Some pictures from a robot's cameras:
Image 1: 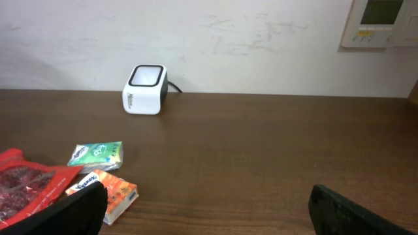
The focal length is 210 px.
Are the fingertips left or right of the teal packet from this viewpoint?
right
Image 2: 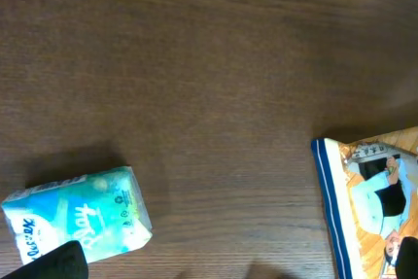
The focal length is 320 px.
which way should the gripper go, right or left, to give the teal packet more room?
right
